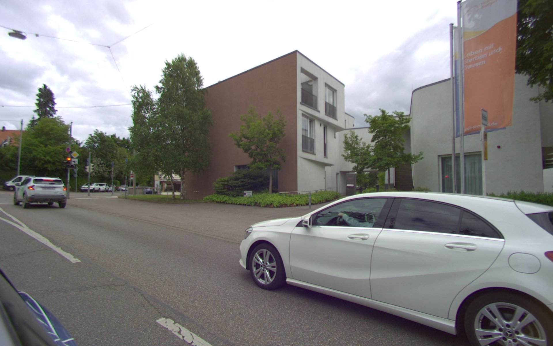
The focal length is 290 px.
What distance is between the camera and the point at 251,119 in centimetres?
1820

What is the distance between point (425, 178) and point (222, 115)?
1622cm

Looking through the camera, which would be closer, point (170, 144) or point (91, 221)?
point (91, 221)

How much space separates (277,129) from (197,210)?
6.99 m

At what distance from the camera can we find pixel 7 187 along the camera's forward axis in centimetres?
3844

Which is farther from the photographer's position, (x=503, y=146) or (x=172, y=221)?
(x=503, y=146)

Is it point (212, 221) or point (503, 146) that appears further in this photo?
point (503, 146)

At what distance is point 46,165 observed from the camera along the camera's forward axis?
140 feet

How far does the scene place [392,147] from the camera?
56.0ft

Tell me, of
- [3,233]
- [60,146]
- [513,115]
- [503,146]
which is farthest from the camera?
[60,146]

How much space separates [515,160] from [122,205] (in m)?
22.3

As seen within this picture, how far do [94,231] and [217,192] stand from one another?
11.9 meters

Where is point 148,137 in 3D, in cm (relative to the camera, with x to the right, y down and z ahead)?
(-880, -234, 2038)

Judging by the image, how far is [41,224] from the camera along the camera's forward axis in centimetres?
950

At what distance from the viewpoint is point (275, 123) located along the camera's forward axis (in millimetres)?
17558

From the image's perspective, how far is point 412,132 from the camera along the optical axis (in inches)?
809

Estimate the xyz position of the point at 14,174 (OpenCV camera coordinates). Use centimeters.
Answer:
(-3696, 26, 4123)

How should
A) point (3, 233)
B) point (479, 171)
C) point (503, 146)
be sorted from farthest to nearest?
point (479, 171) → point (503, 146) → point (3, 233)

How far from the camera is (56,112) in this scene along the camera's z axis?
2535 inches

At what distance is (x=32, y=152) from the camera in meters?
42.9

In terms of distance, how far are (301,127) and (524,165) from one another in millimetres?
11903

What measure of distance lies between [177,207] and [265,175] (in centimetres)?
637

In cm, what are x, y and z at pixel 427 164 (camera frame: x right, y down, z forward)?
(931, -43, 1722)
